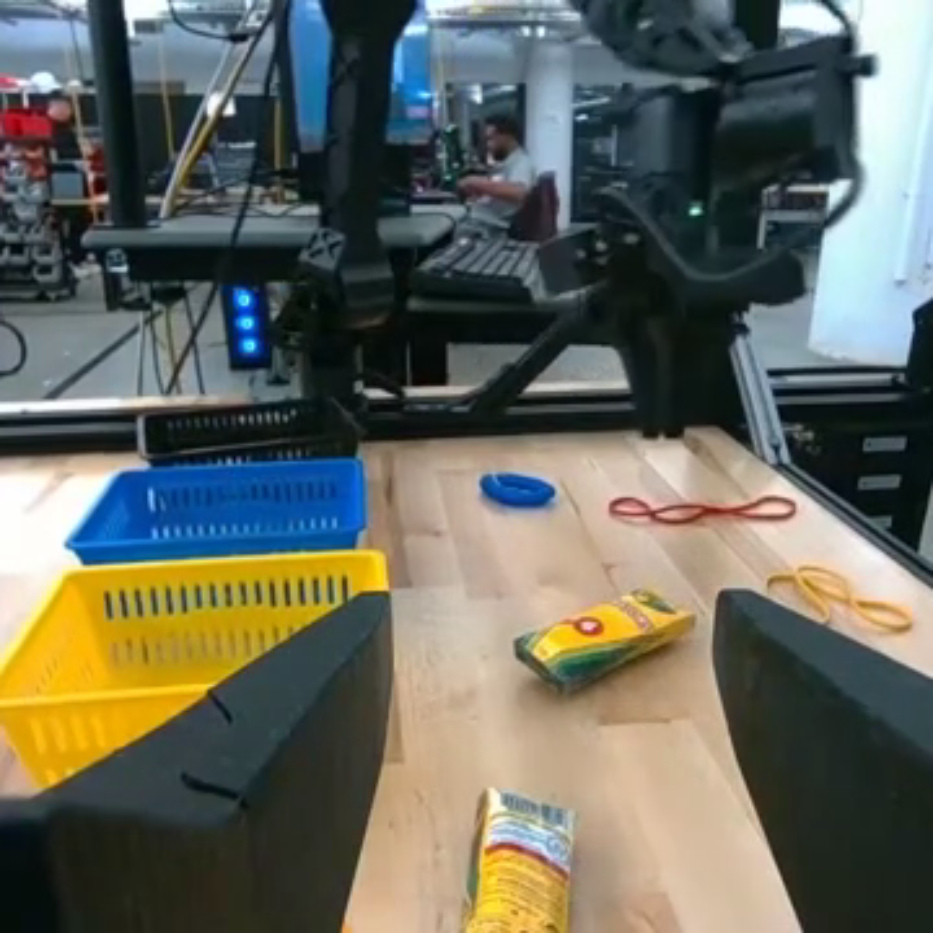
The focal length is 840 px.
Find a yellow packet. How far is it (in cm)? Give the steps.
Pixel: (524, 830)
Edges: (473, 860), (569, 865)
Apparent size = sqrt((569 - 473)^2 + (865 - 860)^2) = 96 px
True size: about 3.2 cm
Depth = focal length * true size / apparent size = 840 * 3.2 / 96 = 28.0 cm
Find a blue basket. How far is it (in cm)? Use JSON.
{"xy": [174, 514], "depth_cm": 53.1}
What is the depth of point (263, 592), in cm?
40.5
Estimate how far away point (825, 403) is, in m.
0.799
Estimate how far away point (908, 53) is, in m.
3.172
